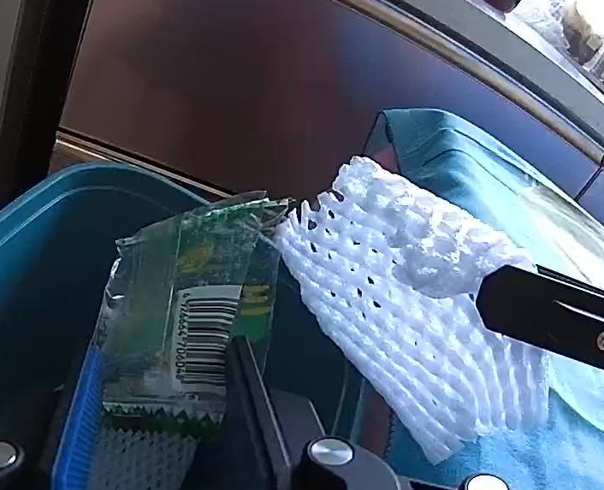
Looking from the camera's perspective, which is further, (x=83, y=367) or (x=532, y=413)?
(x=532, y=413)

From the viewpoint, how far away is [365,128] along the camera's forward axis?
0.636 meters

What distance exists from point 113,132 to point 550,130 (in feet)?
1.890

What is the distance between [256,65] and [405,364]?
1.620 ft

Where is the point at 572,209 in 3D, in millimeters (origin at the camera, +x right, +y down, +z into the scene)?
(249, -28, 433)

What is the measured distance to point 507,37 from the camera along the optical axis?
0.560 meters

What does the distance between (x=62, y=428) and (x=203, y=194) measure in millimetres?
618

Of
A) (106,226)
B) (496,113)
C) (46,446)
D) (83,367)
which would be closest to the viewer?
(46,446)

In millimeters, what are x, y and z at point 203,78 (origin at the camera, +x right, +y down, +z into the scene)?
(-108, -192, 578)

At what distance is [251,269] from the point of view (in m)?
0.137

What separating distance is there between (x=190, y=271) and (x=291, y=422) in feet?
0.183

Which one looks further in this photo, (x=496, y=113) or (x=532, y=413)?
(x=496, y=113)

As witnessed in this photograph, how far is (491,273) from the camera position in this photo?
14.1cm

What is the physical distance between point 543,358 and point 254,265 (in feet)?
0.301

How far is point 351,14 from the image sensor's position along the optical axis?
53.7 cm

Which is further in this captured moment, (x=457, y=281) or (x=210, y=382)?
(x=457, y=281)

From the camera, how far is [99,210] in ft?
0.887

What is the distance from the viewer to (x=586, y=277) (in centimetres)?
36.4

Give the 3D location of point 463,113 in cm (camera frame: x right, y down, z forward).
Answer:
(20.7, -15.7, 62.3)

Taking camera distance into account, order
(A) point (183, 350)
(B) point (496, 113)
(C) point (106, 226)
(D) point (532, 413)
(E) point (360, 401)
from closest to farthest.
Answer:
(A) point (183, 350) → (D) point (532, 413) → (E) point (360, 401) → (C) point (106, 226) → (B) point (496, 113)

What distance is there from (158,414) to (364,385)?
15.0 cm

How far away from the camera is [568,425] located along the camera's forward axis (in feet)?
0.738

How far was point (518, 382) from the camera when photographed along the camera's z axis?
145 mm
